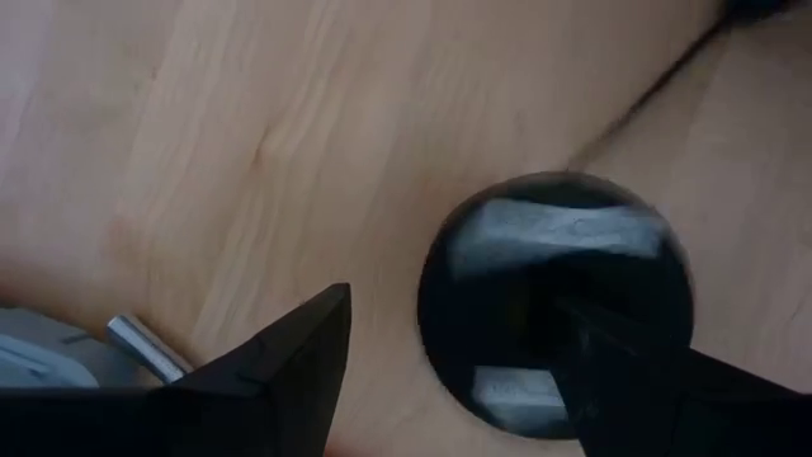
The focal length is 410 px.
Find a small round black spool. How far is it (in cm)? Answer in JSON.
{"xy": [484, 319], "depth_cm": 9.9}
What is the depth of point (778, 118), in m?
0.126
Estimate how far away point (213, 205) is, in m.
0.143
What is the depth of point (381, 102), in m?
0.136
